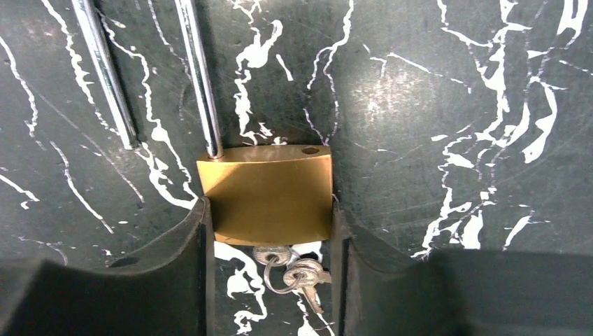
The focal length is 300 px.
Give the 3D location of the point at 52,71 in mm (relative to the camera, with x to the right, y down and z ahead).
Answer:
(-101, -41, 124)

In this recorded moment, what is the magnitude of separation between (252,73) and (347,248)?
79 millimetres

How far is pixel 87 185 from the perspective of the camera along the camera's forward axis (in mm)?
149

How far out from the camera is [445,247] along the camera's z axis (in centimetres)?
16.3

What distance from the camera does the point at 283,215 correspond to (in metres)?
0.13

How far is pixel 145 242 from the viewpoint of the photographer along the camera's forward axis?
0.17 meters

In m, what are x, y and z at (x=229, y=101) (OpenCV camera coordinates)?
(-0.029, -0.029, 0.129)

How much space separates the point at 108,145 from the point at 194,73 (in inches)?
2.19

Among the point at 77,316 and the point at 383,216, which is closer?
the point at 77,316

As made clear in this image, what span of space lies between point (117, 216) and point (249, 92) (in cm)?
9.8

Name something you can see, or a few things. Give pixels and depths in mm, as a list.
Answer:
- padlock [266,192]: 126 mm
- steel shackle [199,77]: 123 mm

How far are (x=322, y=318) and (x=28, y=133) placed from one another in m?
0.18

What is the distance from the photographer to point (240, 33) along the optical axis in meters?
0.12

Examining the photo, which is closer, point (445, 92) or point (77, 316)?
point (77, 316)

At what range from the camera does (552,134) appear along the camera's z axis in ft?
0.44

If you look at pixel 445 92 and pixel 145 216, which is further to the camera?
pixel 145 216

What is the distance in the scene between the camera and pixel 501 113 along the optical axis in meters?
0.13

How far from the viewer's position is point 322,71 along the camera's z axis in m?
0.12
